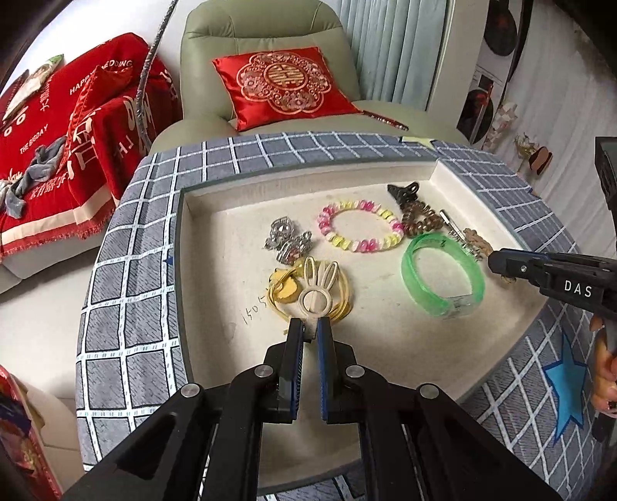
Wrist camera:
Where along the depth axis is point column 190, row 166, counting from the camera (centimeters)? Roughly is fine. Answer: Roughly 26 centimeters from the viewpoint.
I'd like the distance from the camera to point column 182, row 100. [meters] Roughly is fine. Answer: 0.66 meters, roughly.
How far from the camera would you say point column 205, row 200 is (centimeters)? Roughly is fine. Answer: 18 centimeters, roughly.
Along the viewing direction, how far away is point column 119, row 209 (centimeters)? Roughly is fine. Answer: Its depth is about 20 centimeters.
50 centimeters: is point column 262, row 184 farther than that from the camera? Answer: no
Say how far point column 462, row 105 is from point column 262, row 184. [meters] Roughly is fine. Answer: Straight line: 1.26 meters.
